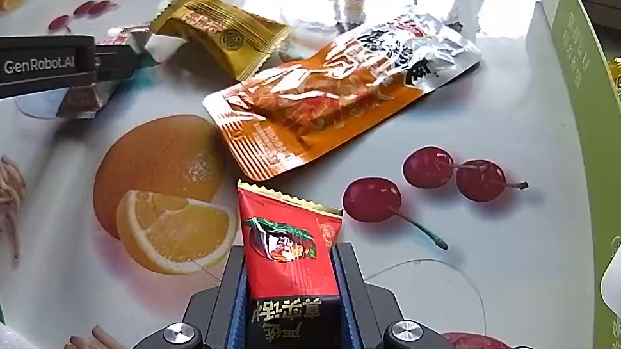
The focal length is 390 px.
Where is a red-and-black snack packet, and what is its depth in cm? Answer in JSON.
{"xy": [294, 321], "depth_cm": 9.2}
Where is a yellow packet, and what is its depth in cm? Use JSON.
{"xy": [233, 35], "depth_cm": 18.3}
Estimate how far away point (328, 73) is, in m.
0.165
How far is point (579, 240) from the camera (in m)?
0.111
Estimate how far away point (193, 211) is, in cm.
14.9
